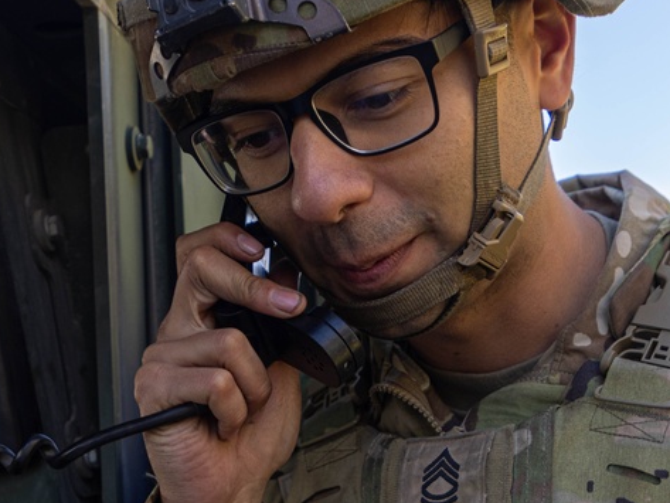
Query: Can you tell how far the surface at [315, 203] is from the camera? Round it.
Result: around 89 cm
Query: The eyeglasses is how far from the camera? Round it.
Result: around 89 cm
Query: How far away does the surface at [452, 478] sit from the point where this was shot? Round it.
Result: around 92 cm
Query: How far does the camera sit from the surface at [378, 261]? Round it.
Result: around 91 cm
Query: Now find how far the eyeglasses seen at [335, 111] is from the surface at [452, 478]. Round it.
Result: around 18 cm
